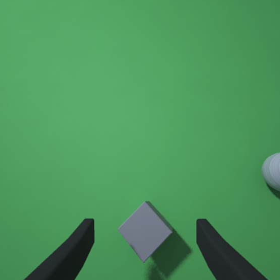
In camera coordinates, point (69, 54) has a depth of thirty-one centimetres.
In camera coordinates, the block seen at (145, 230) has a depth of seventeen centimetres.
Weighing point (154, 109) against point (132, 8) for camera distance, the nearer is point (154, 109).
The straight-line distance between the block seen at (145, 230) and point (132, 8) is thirty-six centimetres.
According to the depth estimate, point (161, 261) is nineteen centimetres from the camera.
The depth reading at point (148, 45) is twenty-eight centimetres.
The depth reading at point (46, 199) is twenty-three centimetres.
